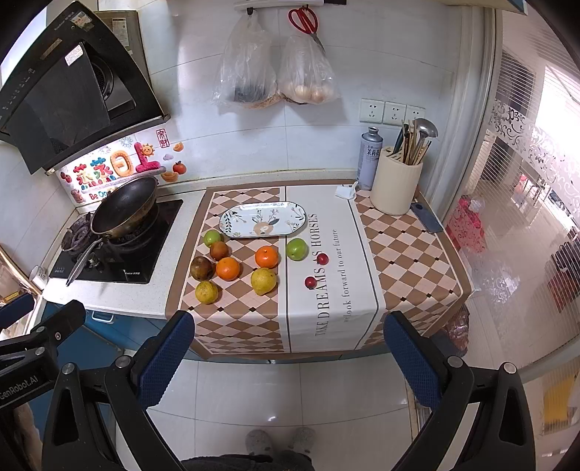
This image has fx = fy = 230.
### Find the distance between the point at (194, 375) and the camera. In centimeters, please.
105.1

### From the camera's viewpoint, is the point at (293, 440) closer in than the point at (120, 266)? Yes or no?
no

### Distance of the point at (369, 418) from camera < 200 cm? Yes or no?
yes

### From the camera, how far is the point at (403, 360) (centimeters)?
8.1

